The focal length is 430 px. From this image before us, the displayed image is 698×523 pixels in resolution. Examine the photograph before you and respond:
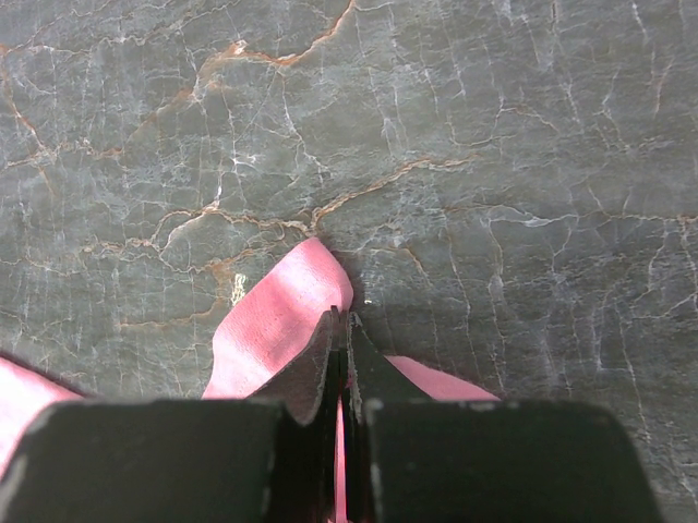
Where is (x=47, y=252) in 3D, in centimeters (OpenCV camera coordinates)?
(-16.2, -0.6, 22.9)

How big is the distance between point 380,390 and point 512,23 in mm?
120

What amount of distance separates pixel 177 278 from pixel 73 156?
96 mm

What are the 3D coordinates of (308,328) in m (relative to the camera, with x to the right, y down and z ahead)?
(-0.014, 0.024, 0.155)

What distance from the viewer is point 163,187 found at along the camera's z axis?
19.3 centimetres

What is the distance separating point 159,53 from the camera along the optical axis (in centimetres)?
19.4

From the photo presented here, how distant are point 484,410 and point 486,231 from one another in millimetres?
108

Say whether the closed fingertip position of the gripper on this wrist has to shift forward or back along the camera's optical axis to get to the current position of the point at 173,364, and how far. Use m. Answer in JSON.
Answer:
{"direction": "forward", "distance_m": 0.041}

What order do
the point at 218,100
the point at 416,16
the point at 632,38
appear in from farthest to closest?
the point at 218,100 → the point at 416,16 → the point at 632,38

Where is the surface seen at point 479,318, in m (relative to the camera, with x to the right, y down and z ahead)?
(0.042, 0.018, 0.136)

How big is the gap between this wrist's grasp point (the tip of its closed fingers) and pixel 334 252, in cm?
2.6

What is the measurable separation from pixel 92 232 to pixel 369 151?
152 millimetres

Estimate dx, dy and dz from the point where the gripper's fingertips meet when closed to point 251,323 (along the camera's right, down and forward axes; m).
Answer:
(-0.035, 0.002, 0.013)

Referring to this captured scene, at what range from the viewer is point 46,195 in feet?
0.752

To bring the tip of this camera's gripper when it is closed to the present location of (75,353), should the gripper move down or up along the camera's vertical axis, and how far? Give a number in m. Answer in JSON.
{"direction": "down", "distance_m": 0.027}

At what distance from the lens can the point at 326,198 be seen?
0.158 meters

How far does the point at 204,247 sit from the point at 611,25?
16.2 cm

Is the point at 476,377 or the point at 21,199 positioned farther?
the point at 21,199

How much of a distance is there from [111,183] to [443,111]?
0.531 feet

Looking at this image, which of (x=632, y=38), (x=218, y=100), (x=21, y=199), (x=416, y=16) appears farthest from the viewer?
(x=21, y=199)

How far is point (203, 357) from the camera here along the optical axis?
7.21 inches

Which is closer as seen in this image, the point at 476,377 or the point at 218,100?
the point at 476,377

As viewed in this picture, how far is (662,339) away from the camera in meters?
0.116

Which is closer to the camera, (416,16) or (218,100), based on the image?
(416,16)

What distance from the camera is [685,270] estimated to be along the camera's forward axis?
0.113 metres

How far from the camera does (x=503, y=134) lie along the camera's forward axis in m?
0.133

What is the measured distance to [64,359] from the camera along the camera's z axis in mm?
223
